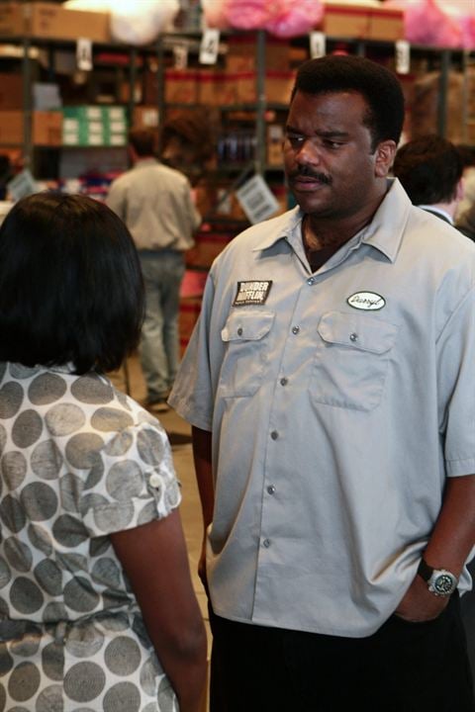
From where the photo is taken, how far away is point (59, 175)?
9.34m

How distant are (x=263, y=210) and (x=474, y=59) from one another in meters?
3.41

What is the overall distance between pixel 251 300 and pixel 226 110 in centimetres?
577

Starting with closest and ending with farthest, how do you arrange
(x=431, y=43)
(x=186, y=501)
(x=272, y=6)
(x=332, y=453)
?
(x=332, y=453) → (x=186, y=501) → (x=272, y=6) → (x=431, y=43)

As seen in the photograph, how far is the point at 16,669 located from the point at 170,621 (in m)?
0.23

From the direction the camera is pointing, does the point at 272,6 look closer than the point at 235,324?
No

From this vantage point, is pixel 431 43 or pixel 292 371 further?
pixel 431 43

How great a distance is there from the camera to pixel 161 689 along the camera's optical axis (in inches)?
62.6

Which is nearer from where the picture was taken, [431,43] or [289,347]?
[289,347]

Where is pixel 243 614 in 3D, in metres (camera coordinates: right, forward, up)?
(0.01, 2.00, -0.47)

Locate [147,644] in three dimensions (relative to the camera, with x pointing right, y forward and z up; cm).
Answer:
(-13, 158, -41)

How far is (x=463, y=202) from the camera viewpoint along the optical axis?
6117 millimetres

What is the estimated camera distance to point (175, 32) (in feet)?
27.8

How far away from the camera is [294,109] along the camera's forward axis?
6.68ft

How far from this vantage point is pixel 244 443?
6.62 feet

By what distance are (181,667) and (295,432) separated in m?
0.51

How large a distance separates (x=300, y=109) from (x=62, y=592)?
989 millimetres

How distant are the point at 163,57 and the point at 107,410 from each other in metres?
8.24

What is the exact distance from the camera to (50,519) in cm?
151

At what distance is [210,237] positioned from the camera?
7703 millimetres

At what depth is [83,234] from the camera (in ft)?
5.09

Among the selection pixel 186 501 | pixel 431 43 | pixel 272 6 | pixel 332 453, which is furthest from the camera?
pixel 431 43

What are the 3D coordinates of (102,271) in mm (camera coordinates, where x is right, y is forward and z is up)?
(-190, 1547, 119)
